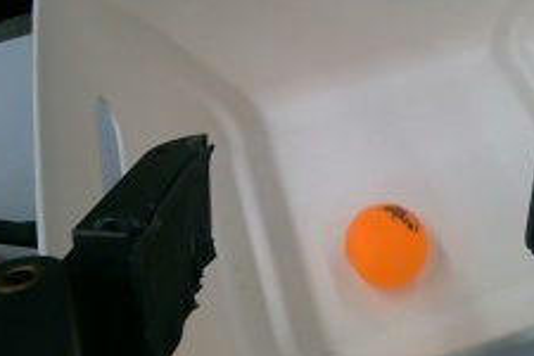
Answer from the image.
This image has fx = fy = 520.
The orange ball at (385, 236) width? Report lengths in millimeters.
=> 41 mm, roughly.
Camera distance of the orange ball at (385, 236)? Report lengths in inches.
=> It's 10.1 in away.
